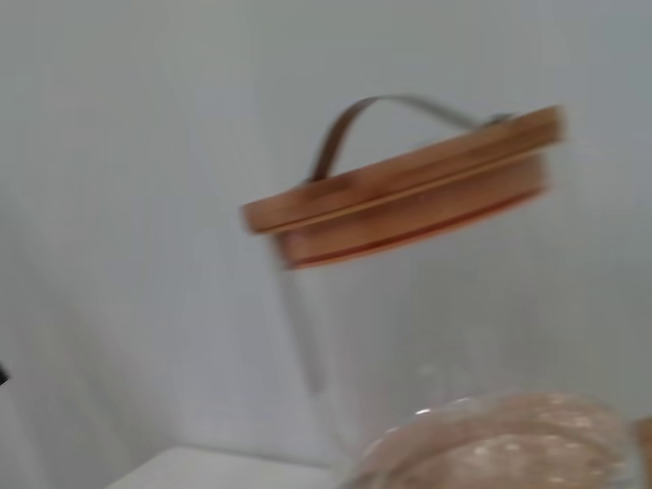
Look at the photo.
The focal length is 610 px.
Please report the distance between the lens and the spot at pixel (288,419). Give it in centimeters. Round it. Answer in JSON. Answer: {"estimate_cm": 75}
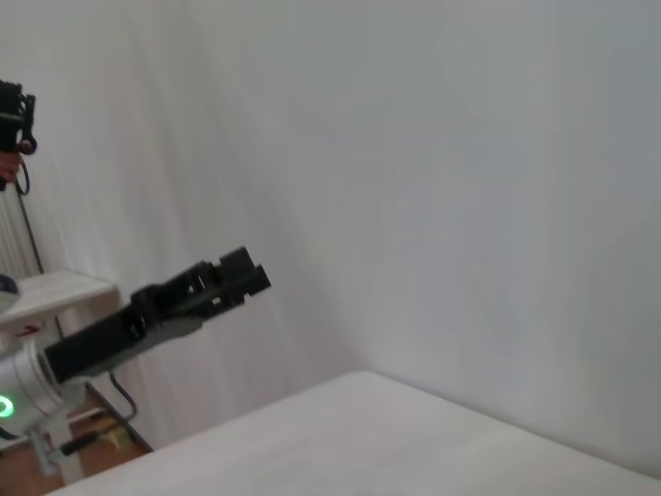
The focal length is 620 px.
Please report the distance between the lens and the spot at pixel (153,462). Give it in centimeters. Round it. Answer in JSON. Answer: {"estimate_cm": 71}
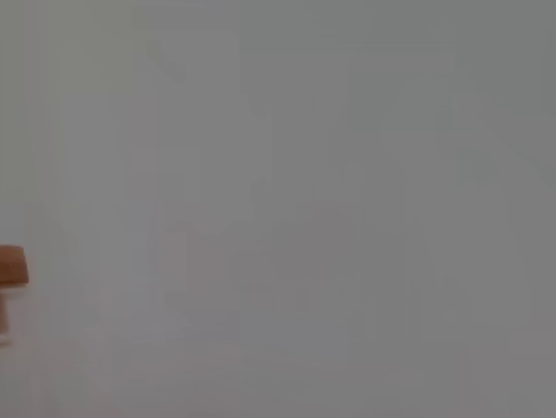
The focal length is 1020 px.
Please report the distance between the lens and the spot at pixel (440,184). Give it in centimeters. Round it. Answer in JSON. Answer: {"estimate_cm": 45}
